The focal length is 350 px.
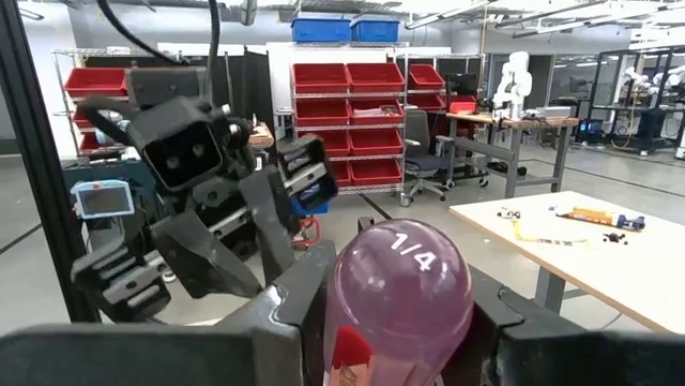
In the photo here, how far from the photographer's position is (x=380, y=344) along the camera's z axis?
2.54 inches

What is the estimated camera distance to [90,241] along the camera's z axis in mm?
2423

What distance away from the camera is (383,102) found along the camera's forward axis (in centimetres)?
361.8

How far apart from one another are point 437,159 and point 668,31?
178.97 inches

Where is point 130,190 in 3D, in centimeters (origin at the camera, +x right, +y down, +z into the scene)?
(-142.5, -3.0, 227.8)

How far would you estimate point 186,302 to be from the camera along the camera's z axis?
2277 mm

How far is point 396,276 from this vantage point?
2.60 inches

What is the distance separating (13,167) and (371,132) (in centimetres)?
574.9

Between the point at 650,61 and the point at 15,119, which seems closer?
the point at 15,119

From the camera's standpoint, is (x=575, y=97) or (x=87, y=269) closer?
(x=87, y=269)

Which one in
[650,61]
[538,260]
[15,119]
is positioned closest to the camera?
[15,119]

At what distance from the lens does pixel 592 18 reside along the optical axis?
526.6 cm

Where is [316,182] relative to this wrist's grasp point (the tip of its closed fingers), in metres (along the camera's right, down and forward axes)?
(-0.034, -0.028, 0.175)

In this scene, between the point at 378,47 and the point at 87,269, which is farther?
the point at 378,47

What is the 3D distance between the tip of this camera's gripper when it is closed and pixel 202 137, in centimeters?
16.8

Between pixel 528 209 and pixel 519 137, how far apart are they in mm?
1900

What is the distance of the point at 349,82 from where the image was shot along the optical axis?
3.446m

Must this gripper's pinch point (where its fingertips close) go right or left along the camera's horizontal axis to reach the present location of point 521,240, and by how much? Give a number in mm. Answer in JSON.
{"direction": "right", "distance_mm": 630}

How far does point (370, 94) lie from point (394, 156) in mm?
676

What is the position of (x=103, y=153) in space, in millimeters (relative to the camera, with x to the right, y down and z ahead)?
(-1623, -275, 2301)

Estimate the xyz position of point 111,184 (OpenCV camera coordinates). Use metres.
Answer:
(-1.506, -0.064, 2.217)

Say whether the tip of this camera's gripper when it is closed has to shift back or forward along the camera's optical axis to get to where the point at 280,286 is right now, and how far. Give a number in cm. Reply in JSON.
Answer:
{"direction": "back", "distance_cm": 3.7}

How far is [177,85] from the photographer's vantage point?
287 millimetres

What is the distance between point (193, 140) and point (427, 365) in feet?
0.681

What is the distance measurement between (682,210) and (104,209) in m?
4.974

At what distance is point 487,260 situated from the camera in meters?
2.650

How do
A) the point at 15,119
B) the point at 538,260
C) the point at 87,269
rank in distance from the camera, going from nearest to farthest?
1. the point at 87,269
2. the point at 15,119
3. the point at 538,260
